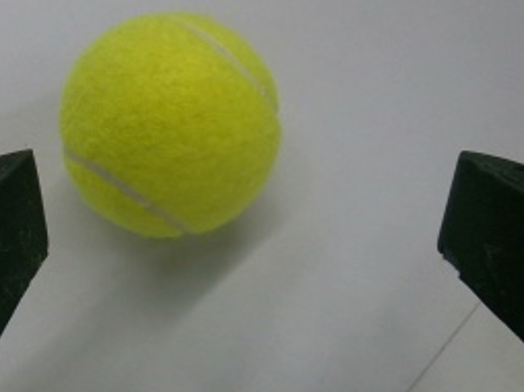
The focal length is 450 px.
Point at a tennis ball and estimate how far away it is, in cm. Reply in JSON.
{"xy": [170, 131], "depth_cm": 10.6}
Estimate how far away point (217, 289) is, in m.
0.150
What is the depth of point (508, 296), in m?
0.080
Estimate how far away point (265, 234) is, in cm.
16.2
